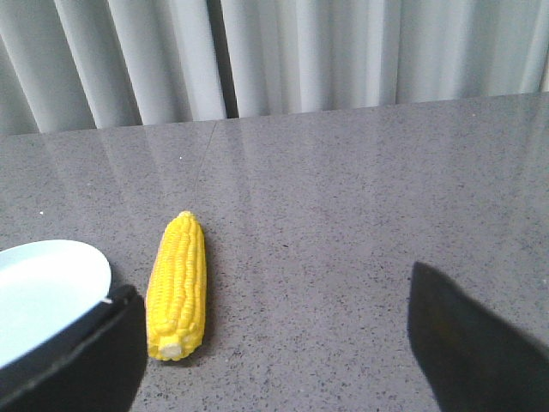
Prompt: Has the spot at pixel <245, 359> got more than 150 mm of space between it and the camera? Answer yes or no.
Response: yes

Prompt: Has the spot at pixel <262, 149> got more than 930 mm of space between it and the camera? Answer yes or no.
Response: no

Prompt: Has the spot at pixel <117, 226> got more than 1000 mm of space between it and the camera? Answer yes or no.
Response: no

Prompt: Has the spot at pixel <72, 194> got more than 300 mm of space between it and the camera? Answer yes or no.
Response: yes

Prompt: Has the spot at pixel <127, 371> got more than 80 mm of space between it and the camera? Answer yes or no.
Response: yes

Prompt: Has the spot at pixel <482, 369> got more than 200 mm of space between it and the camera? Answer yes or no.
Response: no

